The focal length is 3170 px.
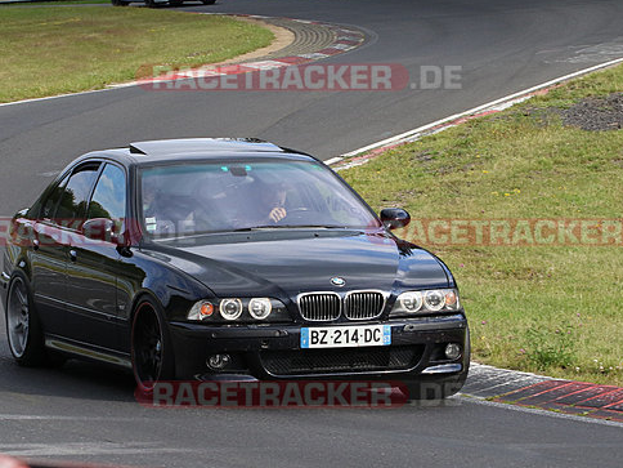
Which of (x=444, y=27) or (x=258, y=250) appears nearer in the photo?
(x=258, y=250)

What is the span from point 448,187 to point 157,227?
19.5 metres

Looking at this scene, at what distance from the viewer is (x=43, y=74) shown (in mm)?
68015

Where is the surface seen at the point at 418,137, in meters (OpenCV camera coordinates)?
(1.56, -1.40, 45.93)

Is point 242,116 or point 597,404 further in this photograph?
point 242,116

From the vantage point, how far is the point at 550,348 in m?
22.0

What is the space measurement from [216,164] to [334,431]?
4315mm

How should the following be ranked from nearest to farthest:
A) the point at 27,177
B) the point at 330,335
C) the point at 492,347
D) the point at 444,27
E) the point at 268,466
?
the point at 268,466 < the point at 330,335 < the point at 492,347 < the point at 27,177 < the point at 444,27

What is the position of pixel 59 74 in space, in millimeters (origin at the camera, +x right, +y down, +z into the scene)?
(-5376, -3410, 67766)

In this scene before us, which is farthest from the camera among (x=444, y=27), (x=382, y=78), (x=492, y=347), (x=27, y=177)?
(x=444, y=27)

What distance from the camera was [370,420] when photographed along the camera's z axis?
18.3 m

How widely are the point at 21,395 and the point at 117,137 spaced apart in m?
27.7

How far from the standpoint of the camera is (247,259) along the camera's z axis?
1926 cm

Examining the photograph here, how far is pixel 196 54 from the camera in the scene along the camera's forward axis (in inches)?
2688

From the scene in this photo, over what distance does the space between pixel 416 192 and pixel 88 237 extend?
18.0 m

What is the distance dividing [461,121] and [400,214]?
1039 inches

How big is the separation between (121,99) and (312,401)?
37423 mm

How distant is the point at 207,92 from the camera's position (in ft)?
187

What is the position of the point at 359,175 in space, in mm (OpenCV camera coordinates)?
(621, -745, 40794)

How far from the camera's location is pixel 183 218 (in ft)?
68.2

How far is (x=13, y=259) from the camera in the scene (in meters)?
23.9

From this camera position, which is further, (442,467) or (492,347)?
(492,347)

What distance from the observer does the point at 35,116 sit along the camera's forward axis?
53910 millimetres
